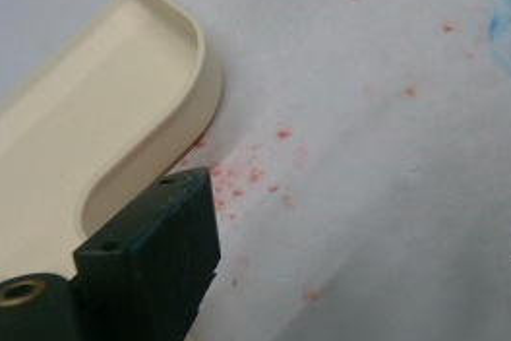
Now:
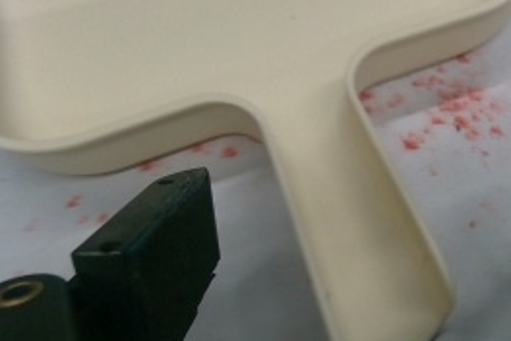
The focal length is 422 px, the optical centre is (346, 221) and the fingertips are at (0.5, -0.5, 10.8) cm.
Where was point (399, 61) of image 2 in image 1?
[137, 176]
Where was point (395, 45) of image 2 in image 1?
[119, 171]
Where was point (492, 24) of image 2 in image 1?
[206, 105]
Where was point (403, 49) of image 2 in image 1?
[130, 169]
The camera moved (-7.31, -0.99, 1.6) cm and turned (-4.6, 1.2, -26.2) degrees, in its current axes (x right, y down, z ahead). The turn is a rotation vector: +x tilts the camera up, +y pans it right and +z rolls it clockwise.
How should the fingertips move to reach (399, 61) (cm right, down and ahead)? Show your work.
Match in image 1: (137, 176)
Lens distortion: small
With the camera's turn undone = (137, 176) rotated by (4.6, -1.2, 26.2) degrees = (172, 49)
Parallax in x = 172 - 399 = -227 px
Pixels from centre = 172 - 346 = -174 px
Depth = (focal length * move right - pixels from centre * move ahead) / parallax = (422 * (-7.31) - (-174) * 1.6) / (-227) = (-3084.82 - (-278.4)) / (-227) = -2806.42 / (-227) = 12.4 cm
Right of the camera = (x - centre x) * depth / focal length = (399 - 346) * 12.4 / 422 = 1.6 cm
Down from the camera = (y - centre y) * depth / focal length = (61 - 221) * 12.4 / 422 = -4.7 cm
From the fingertips = (right, down, depth) - fingertips = (1.6, -4.7, 12.4) - (0.5, -0.5, 10.8) = (1.1, -4.2, 1.6) cm
Would closing now pinch that exact spot? no
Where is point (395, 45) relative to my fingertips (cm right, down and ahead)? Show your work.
Match in image 1: (119, 171)
Lens distortion: small
With the camera's turn undone = (119, 171) rotated by (4.6, -1.2, 26.2) degrees = (157, 36)
Parallax in x = 157 - 395 = -238 px
Pixels from centre = 157 - 346 = -189 px
Depth = (focal length * move right - pixels from centre * move ahead) / parallax = (422 * (-7.31) - (-189) * 1.6) / (-238) = (-3084.82 - (-302.4)) / (-238) = -2782.42 / (-238) = 11.7 cm
Right of the camera = (x - centre x) * depth / focal length = (395 - 346) * 11.7 / 422 = 1.4 cm
Down from the camera = (y - centre y) * depth / focal length = (45 - 221) * 11.7 / 422 = -4.9 cm
From the fingertips = (right, down, depth) - fingertips = (1.4, -4.9, 11.7) - (0.5, -0.5, 10.8) = (0.9, -4.4, 0.9) cm
Would closing now pinch that exact spot? no
